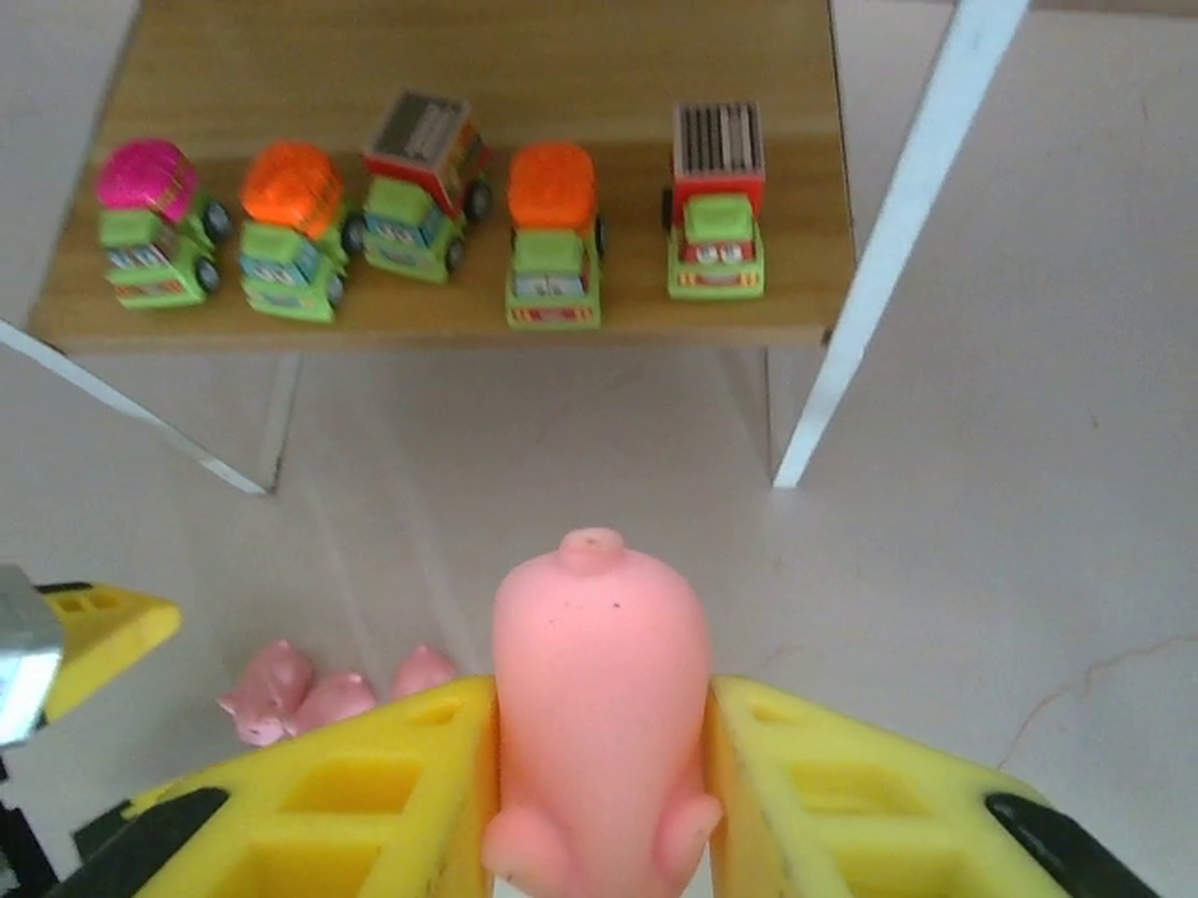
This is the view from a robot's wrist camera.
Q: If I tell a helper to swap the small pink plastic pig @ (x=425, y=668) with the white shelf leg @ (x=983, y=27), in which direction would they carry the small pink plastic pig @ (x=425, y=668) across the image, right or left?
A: right
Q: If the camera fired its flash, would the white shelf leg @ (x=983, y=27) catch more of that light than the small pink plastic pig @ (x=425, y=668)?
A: yes
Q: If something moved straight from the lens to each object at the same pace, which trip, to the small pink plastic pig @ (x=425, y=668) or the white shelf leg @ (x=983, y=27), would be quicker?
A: the white shelf leg
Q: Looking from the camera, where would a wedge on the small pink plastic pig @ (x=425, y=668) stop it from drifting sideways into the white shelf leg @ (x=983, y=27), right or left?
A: right
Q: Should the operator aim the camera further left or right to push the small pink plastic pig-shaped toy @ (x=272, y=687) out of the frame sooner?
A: right
